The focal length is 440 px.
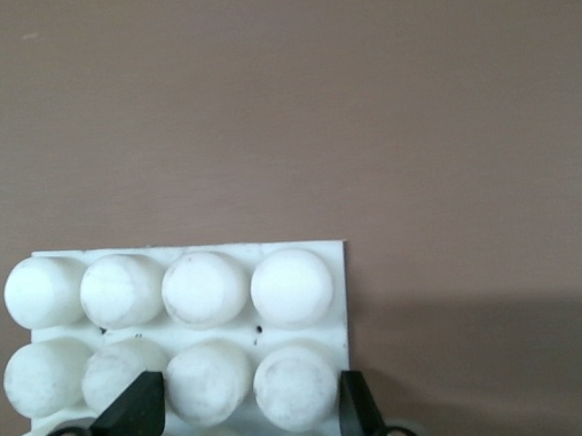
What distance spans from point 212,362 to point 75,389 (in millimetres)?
56

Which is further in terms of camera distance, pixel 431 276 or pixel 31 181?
pixel 31 181

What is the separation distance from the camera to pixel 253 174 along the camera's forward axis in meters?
0.175

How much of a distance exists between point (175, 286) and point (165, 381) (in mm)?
34

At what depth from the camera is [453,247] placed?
160 millimetres

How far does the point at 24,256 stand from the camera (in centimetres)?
19.0

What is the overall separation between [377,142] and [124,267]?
103 millimetres

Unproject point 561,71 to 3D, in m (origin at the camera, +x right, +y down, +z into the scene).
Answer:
(0.096, -0.052, 0.159)

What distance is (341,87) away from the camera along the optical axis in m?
0.172

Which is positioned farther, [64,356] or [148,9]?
[148,9]

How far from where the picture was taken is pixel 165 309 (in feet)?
0.534

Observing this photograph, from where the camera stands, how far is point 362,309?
0.163m

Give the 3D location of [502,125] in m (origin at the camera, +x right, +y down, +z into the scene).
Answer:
(0.076, -0.033, 0.161)

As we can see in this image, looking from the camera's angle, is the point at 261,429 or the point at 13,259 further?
the point at 13,259

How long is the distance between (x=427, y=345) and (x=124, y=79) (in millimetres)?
163

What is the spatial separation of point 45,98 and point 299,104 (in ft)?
0.379

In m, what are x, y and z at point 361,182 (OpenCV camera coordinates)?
(0.026, -0.013, 0.167)

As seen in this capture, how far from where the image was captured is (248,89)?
0.588 feet

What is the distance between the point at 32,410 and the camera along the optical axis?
153 mm

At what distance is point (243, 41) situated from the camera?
18.2 cm

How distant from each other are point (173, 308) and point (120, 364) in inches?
1.12
